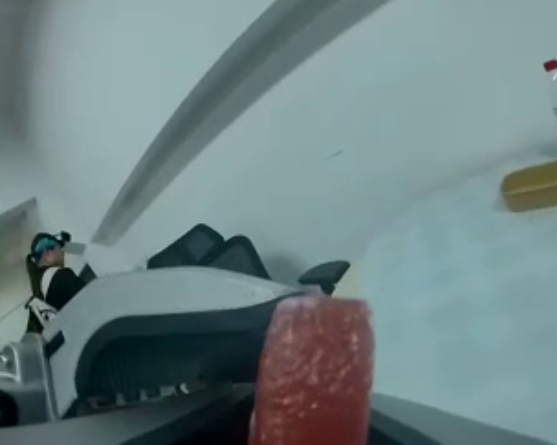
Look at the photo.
**Which is nearer to the camera, would you say: point (466, 118) or point (444, 279)? Reply in plain English.**
It looks like point (444, 279) is nearer.

**Find the depth of point (305, 167). [meters] Reply in plain English.**
1.142 metres, roughly.

**Depth estimate for the yellow-brown block seen at (545, 182), please. [meters] Reply in plain English.**
About 0.427 metres from the camera.

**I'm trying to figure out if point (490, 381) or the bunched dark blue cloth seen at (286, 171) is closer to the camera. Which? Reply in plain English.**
I'd need a view that shows the bunched dark blue cloth, and this one doesn't.

